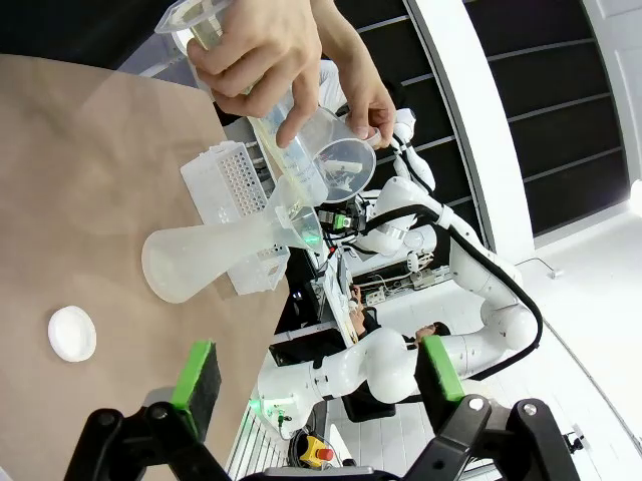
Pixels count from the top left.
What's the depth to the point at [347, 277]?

Approximately 9.0 feet.

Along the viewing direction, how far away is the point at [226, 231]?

Approximately 1.4 feet.

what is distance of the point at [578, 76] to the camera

Approximately 11.5 feet.

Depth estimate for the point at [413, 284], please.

Approximately 16.2 feet.

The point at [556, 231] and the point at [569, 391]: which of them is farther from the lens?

The point at [556, 231].

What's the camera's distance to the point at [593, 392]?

Approximately 6.8 feet.

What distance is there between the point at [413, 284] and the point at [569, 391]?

Approximately 9.4 feet.

